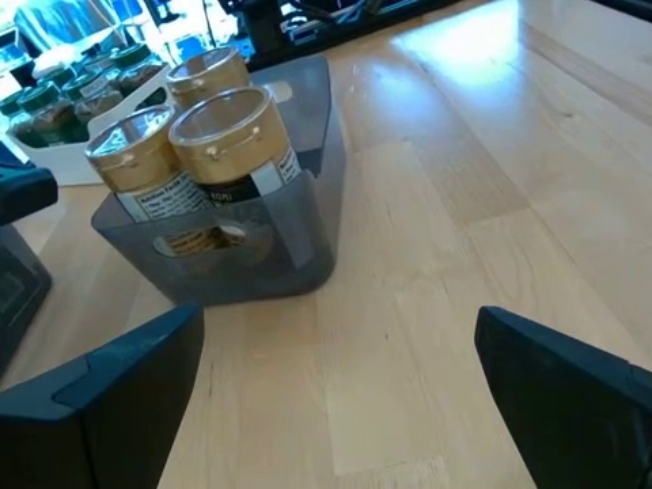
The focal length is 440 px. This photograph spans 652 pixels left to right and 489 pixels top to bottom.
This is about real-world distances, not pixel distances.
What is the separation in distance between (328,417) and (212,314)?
0.112 metres

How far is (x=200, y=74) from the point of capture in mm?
291

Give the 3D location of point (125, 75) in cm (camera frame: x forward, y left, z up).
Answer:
(46.2, 21.6, 18.2)

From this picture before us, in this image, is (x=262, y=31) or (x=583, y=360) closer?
(x=583, y=360)

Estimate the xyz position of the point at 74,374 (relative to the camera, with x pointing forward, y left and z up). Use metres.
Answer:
(0.065, 0.039, -0.020)

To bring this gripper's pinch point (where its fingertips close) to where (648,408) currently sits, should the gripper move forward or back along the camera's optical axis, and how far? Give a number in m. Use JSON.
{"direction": "back", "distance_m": 0.046}

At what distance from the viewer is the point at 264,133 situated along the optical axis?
0.701ft

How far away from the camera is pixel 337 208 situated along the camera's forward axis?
30.8 cm

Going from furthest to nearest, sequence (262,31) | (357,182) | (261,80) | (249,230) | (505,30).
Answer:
1. (262,31)
2. (505,30)
3. (261,80)
4. (357,182)
5. (249,230)

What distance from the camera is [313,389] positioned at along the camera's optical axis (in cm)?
22.1

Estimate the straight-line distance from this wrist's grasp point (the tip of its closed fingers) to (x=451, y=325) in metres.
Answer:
0.133

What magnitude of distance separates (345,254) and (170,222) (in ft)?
0.367

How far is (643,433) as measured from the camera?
6.4 cm

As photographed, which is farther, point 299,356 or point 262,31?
point 262,31

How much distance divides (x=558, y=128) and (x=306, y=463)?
0.281 meters

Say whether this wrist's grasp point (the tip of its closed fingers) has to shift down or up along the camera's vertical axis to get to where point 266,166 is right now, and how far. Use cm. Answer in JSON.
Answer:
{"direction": "up", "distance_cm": 6.0}

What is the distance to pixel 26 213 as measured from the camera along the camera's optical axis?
0.216 m

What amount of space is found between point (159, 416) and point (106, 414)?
0.019m

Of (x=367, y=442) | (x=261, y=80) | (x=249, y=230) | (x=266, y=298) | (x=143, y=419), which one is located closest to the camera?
(x=143, y=419)

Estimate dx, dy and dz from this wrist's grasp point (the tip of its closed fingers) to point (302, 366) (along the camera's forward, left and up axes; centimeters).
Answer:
(12.4, 1.7, -4.4)

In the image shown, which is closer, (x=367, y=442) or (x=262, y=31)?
(x=367, y=442)

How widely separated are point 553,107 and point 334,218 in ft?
0.628

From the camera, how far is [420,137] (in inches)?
14.44

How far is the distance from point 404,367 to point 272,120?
13.7 cm

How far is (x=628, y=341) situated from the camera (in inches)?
7.70

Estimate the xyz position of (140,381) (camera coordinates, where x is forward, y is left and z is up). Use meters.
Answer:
(0.071, 0.031, -0.023)

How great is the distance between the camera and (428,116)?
1.278 ft
